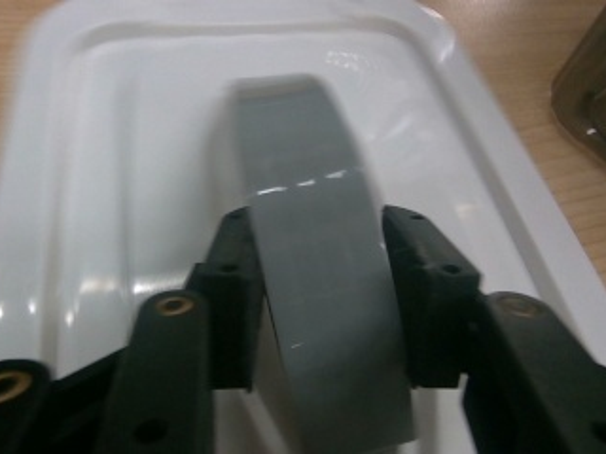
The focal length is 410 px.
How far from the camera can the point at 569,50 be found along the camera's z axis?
201 mm

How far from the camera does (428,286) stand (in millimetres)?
76

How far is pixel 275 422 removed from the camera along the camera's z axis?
9.1 centimetres

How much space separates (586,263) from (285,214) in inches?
4.55

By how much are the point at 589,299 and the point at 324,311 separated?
0.105 m

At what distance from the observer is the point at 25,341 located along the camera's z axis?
0.110 m

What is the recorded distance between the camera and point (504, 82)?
0.185 meters

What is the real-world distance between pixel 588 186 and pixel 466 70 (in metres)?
0.069

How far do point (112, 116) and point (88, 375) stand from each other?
11.6cm

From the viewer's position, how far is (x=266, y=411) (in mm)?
92

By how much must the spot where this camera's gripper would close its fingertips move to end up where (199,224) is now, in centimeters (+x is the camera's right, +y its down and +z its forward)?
(-3.6, -0.8, 1.2)

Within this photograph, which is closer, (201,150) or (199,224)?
(199,224)

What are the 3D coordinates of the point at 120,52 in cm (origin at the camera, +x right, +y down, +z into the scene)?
(-7.6, -7.3, 16.7)

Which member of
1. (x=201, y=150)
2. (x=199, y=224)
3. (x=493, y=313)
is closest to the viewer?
(x=493, y=313)

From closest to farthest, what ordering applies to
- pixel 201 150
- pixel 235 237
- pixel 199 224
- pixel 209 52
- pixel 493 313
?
pixel 493 313 → pixel 235 237 → pixel 199 224 → pixel 201 150 → pixel 209 52

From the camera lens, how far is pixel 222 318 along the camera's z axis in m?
0.076

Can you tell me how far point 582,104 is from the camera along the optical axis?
0.176m

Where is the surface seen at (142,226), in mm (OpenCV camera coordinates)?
(-52, 0, 131)

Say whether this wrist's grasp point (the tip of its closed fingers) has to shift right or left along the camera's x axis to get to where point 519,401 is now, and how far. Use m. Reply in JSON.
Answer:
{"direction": "right", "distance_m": 0.025}

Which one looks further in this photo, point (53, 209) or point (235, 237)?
point (53, 209)

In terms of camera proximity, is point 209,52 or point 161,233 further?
point 209,52

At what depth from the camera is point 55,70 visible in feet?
0.518

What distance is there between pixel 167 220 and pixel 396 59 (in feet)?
0.403

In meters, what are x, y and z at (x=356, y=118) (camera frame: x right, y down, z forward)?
(0.021, -0.043, 0.164)

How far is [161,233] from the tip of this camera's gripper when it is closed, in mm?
53

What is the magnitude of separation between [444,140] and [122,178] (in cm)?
12.1

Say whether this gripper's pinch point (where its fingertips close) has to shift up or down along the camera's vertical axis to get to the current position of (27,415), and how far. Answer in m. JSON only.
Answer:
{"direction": "down", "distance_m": 0.016}
